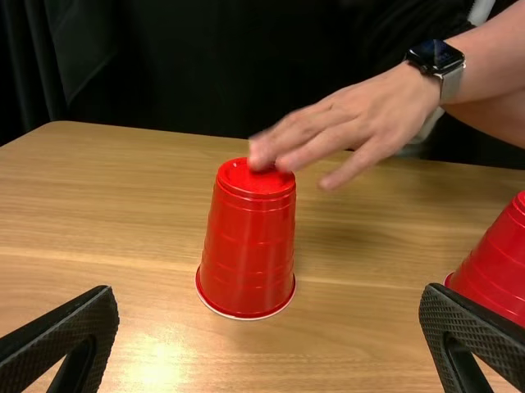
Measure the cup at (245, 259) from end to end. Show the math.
Actual size ≈ 13.2 cm
Opposite edges: (245, 318), (246, 159)
Size in the image = √((246 - 245)² + (318 - 159)²) = 159 px
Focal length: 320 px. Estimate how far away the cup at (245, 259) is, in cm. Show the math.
Distance = focal length · actual size / size in the image = 320 · 13.2 / 159 = 26.6 cm
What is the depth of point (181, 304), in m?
0.27
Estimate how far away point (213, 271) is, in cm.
26.0
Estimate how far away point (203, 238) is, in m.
0.35
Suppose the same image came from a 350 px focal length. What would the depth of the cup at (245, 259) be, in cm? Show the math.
Distance = focal length · actual size / size in the image = 350 · 13.2 / 159 = 29.1 cm
